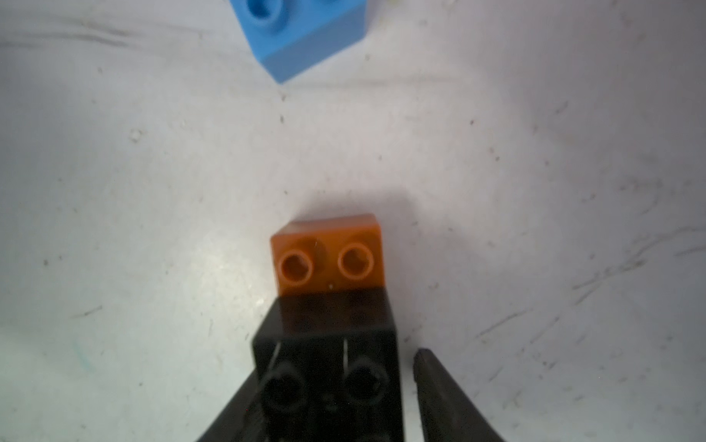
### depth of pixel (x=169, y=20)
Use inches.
Pixel (x=169, y=20) is at a depth of 3.2 in.

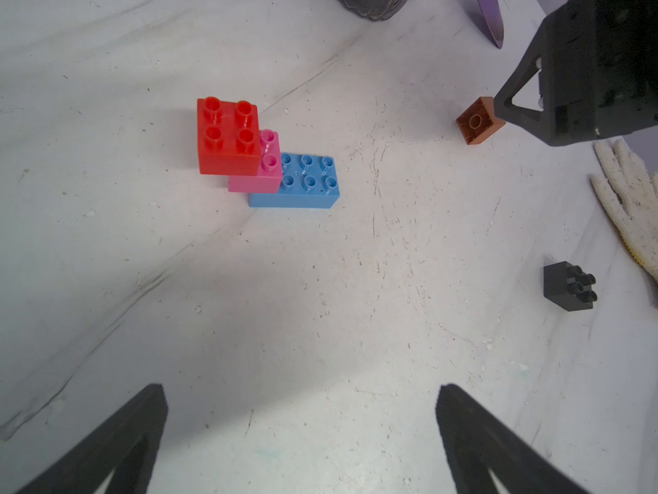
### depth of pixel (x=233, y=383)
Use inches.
Pixel (x=233, y=383) is at a depth of 6.2 in.

